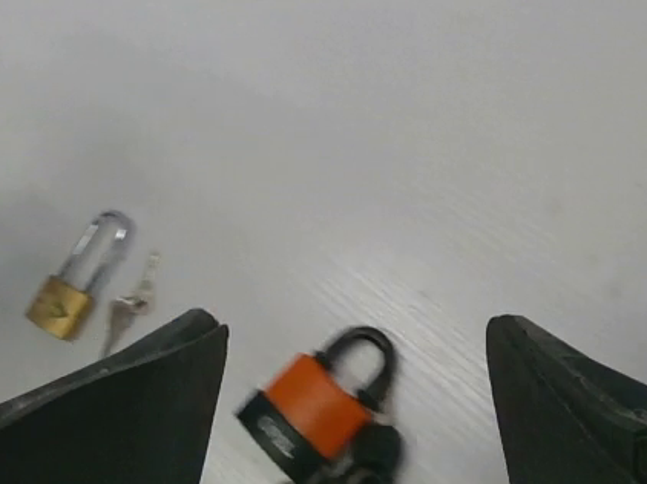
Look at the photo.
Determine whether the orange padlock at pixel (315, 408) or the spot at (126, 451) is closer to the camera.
It's the spot at (126, 451).

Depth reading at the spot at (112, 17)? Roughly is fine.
It's about 16 in away.

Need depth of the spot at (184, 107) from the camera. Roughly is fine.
14 in.

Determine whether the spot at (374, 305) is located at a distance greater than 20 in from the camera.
no

